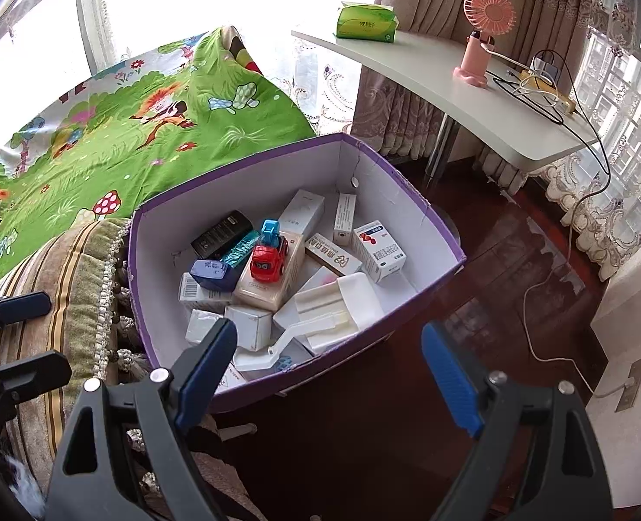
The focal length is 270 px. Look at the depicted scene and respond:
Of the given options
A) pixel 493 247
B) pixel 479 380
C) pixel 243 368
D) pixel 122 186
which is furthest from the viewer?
pixel 493 247

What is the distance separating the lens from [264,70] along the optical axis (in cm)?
68.8

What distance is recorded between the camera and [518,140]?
216 mm

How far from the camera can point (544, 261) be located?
39.31 inches

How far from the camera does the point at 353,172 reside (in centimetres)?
37.1

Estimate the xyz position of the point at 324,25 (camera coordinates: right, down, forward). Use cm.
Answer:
(0.4, -71.8, 58.2)

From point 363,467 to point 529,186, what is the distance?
1.53 metres

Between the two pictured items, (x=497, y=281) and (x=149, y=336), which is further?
(x=497, y=281)

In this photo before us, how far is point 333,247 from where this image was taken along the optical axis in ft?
1.16

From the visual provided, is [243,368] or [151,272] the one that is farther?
[151,272]

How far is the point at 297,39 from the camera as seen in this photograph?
22.67 inches

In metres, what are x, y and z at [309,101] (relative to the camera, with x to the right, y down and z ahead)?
(-0.042, -0.559, 0.821)

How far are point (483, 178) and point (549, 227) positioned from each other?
1.596 ft

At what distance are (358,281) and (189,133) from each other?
0.35m

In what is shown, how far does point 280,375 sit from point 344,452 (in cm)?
68.2

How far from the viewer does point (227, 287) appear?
0.901 feet

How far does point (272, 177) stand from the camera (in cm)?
34.5

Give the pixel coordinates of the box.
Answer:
(417, 308)
